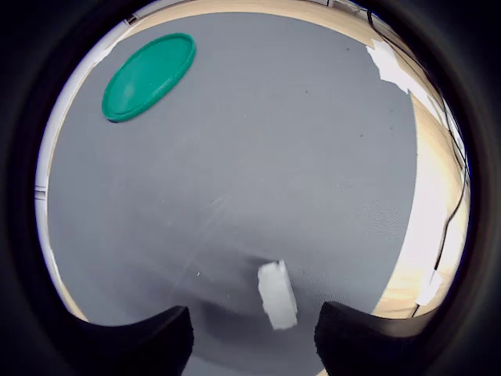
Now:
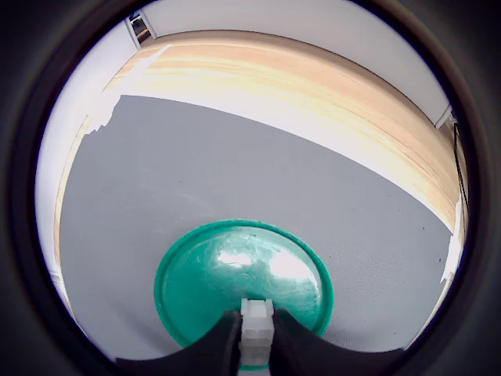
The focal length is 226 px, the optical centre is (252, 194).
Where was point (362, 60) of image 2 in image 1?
out of view
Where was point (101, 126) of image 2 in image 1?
[104, 56]
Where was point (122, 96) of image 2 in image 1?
[118, 41]
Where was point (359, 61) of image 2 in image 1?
out of view
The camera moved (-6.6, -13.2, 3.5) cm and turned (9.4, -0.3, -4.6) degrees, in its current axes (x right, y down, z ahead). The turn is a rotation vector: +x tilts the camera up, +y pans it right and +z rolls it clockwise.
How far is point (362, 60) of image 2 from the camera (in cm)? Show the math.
Match in image 1: out of view, so can't triangulate
Depth ≈ 10.7 cm
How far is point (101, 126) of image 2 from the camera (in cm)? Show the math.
Match in image 1: (104, 56)
Lens distortion: too large to triangulate
Depth ≈ 13.1 cm
